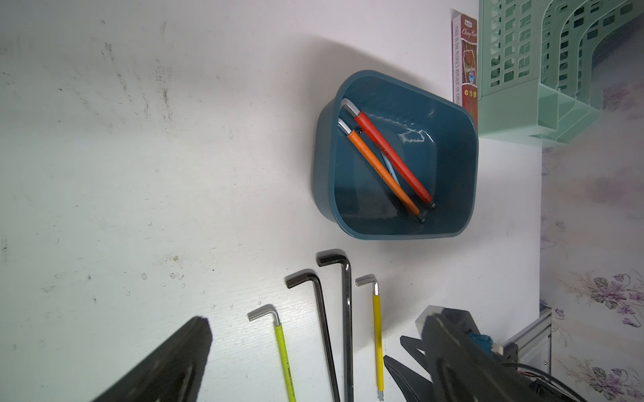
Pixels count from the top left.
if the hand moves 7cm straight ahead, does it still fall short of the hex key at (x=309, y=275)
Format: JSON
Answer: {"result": true}
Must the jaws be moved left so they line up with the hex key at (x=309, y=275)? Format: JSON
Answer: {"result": true}
